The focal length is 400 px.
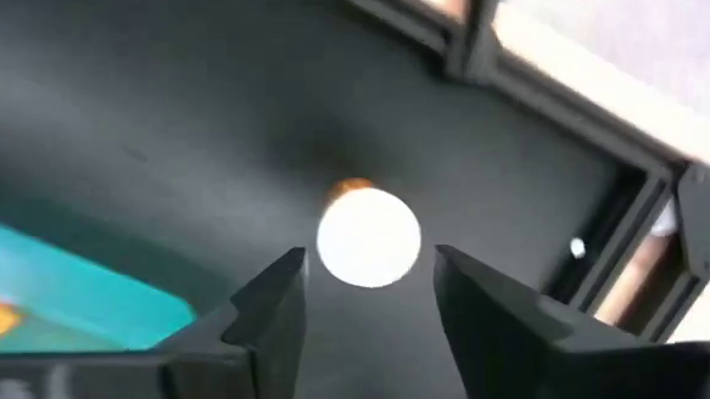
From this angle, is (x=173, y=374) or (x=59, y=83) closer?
(x=173, y=374)

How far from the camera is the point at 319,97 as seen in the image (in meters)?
0.242

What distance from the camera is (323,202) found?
0.827ft

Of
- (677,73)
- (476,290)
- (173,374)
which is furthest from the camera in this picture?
(677,73)

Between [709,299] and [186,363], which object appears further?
[709,299]

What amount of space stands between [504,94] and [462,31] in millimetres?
44

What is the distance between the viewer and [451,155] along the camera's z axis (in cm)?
25.2

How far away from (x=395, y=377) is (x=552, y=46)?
9.19 inches

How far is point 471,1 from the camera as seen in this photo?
0.226 metres

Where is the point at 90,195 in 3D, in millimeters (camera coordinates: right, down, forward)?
(-166, -3, 242)

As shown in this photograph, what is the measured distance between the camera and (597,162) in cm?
25.3

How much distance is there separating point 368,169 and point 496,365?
18.3 cm

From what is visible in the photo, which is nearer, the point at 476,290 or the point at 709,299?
the point at 476,290

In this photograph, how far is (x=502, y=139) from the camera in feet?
0.828

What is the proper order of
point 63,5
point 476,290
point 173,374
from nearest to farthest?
point 173,374, point 476,290, point 63,5

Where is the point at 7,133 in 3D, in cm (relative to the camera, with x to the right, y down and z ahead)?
(-21.2, -4.0, 23.3)

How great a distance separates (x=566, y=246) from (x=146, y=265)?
27.5 cm

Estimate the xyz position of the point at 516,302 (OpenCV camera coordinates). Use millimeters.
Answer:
(30, 19, 74)

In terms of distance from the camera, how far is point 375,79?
0.243 m

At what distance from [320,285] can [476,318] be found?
0.611 feet

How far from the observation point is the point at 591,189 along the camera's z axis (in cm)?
26.0

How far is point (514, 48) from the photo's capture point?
0.233 meters

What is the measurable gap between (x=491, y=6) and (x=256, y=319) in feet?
0.690
